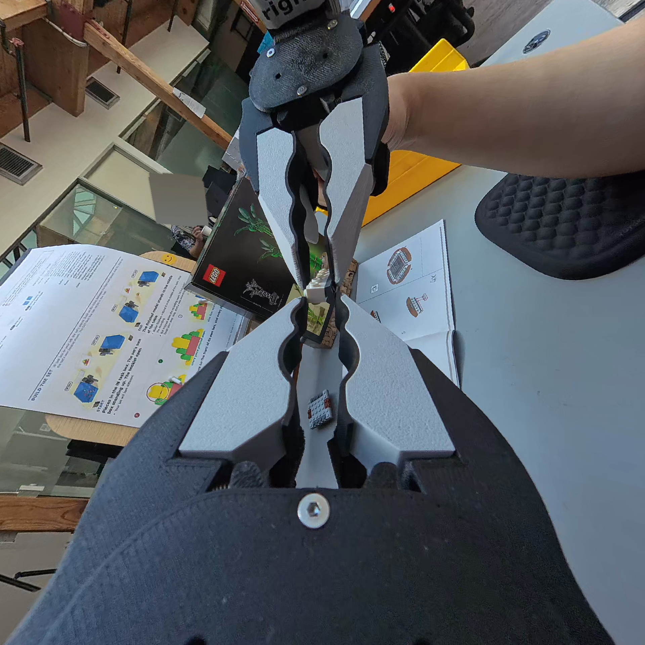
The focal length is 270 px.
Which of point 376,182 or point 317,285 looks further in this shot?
point 376,182

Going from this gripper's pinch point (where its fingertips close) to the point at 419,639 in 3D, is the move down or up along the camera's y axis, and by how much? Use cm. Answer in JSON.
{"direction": "down", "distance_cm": 5.8}

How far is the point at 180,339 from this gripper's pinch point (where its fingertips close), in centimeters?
40.4

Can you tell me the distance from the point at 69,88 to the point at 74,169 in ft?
3.677

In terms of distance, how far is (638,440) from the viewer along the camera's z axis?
19.5 centimetres

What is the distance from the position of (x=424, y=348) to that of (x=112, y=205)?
17.527ft

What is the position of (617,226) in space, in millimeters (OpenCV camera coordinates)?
(262, -85, 240)

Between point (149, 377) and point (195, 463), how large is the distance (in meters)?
0.445

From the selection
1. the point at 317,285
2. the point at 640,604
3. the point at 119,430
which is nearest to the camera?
the point at 317,285

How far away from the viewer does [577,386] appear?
231 mm

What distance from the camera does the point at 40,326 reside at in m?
0.411

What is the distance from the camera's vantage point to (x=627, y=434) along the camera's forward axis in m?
0.200

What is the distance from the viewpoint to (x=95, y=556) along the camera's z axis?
0.048m

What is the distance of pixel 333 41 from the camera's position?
0.155 meters

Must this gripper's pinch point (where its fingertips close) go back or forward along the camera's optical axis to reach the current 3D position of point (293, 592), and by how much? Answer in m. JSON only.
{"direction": "back", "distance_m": 0.112}

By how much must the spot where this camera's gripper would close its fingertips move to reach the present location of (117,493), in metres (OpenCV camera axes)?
(-0.042, 0.050, -0.096)

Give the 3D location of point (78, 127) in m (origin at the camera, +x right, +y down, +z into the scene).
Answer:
(-3.672, -2.930, 4.066)

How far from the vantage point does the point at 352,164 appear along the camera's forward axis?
142 mm

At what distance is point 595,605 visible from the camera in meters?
0.180

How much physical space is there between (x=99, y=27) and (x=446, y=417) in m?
5.660

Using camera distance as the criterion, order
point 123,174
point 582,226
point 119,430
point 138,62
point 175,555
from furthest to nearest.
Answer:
point 123,174 > point 138,62 > point 119,430 > point 582,226 > point 175,555

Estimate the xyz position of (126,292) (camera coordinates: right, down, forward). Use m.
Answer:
(-0.339, -0.052, 0.467)

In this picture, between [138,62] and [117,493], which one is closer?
[117,493]

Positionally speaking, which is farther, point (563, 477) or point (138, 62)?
point (138, 62)

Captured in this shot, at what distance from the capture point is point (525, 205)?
31.3 cm

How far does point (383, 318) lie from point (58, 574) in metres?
0.417

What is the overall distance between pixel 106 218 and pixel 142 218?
47.1 centimetres
